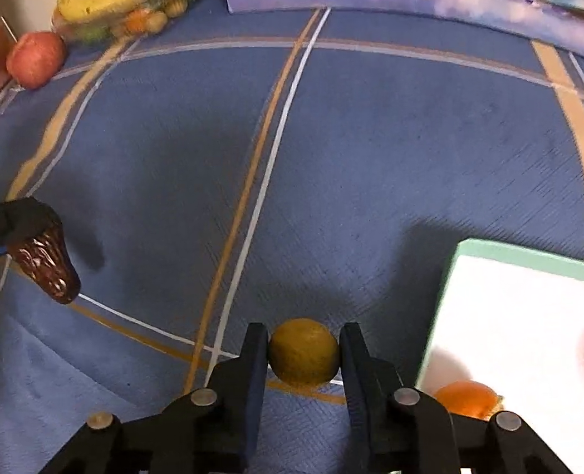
Camera distance of the spot at (578, 122) (metres)? Leave out the unit.

0.166

How far are the spot at (382, 178) and the spot at (59, 341) from each other (metres)? Leave out the unit.

0.214

Please compute the straight-line distance between the spot at (458, 339) and the spot at (578, 122). Give it in metres. Leave out the unit.

0.182

Between the spot at (382, 178) and the spot at (458, 339), what's closest to the camera?

spot at (458, 339)

dist the spot at (375, 197) to the spot at (330, 135) (metres)? Leave out the unit.

0.048

